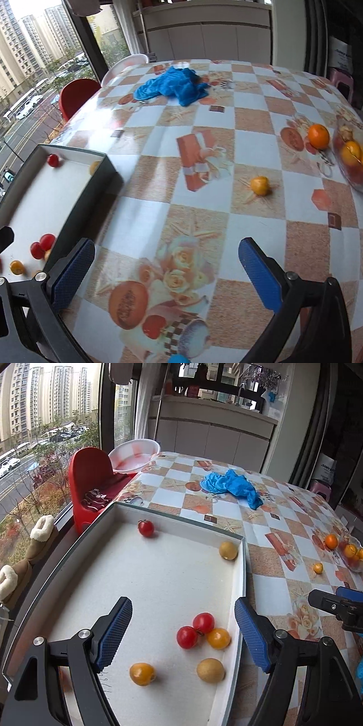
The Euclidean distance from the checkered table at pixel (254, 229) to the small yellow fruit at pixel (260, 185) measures 4.5 cm.
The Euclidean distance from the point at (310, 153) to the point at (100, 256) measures 30.5 cm.
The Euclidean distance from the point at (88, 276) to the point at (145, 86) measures 37.6 cm.
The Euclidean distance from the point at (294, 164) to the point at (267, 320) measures 18.4 cm.
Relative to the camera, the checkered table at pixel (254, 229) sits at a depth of 15.5 cm.
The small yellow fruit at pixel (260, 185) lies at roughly 16.5 cm from the camera.
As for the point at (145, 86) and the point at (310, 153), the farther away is the point at (145, 86).
